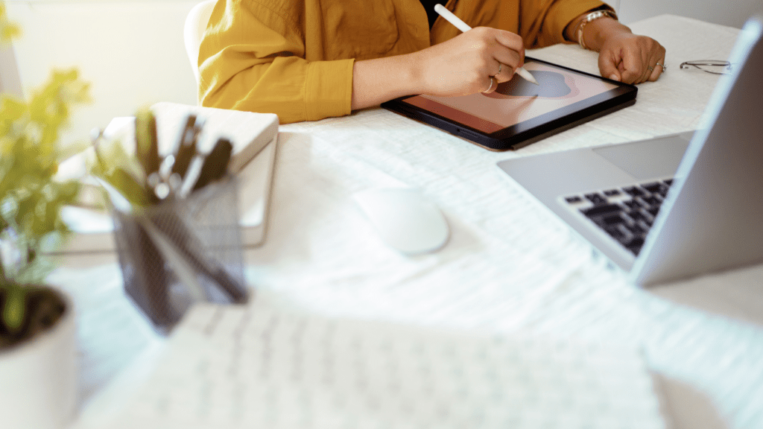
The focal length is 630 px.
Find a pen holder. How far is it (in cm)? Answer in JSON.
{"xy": [182, 253], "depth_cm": 42.1}
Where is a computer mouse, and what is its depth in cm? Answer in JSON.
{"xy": [404, 219], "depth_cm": 54.9}
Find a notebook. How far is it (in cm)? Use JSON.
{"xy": [168, 126], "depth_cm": 65.3}
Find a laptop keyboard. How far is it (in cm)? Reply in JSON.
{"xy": [624, 210], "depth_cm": 55.2}
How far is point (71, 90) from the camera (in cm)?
38.9
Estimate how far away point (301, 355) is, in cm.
40.4
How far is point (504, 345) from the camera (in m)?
0.419
